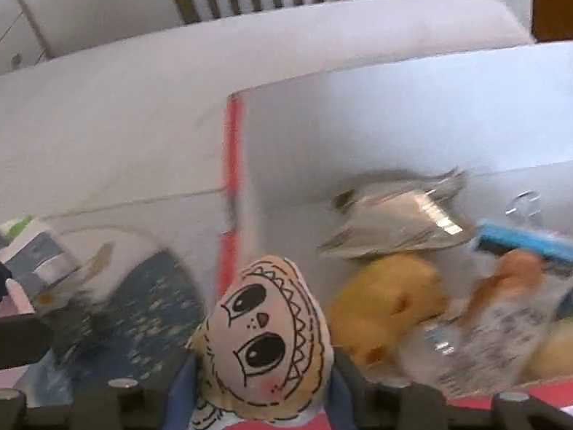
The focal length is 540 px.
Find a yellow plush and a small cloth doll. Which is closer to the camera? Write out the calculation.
Yellow plush: at (383, 297), depth ~ 28.2 cm
Small cloth doll: at (266, 341), depth ~ 13.5 cm
Comparison: 13.5 < 28.2
Answer: small cloth doll
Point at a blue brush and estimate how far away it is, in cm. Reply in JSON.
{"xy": [531, 243], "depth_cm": 26.7}
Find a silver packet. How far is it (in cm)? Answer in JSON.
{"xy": [397, 210], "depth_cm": 31.3}
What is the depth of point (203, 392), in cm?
13.7
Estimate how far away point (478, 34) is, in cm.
49.6
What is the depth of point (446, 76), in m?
0.317
